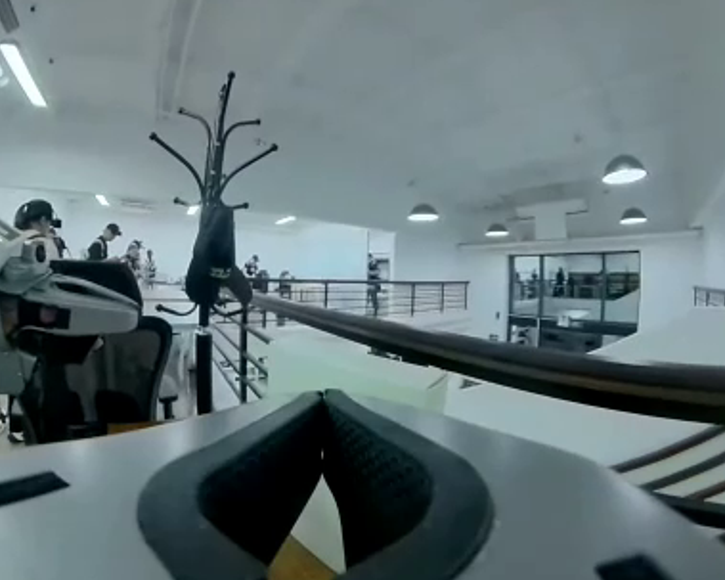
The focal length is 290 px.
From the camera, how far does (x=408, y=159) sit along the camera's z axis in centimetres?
503.7

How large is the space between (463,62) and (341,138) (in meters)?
2.331

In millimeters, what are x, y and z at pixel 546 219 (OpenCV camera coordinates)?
(3755, -1335, 5380)

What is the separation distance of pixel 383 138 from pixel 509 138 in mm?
2083

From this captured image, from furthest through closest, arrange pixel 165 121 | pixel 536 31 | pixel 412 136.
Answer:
1. pixel 412 136
2. pixel 165 121
3. pixel 536 31

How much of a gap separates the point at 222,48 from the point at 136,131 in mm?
1994

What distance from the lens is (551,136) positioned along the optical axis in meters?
3.839

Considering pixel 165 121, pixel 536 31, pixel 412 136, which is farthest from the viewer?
pixel 412 136

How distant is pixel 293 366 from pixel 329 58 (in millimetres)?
3525

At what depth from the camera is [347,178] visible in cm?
486.7

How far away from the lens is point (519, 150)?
439.2cm

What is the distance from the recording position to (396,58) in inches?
105.22

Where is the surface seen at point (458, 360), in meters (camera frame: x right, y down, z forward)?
(0.201, 0.150, 0.606)

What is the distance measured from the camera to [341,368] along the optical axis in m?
0.336

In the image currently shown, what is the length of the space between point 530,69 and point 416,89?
1425 mm

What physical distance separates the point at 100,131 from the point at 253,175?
245.8 centimetres

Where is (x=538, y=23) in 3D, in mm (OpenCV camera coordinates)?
(1825, -2478, 1953)

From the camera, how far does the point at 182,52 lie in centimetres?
203.7

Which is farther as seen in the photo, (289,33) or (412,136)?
(412,136)

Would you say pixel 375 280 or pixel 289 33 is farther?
pixel 375 280

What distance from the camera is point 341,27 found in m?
2.198

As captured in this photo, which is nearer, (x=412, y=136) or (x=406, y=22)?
(x=406, y=22)

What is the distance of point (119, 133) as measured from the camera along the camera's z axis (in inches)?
115.66
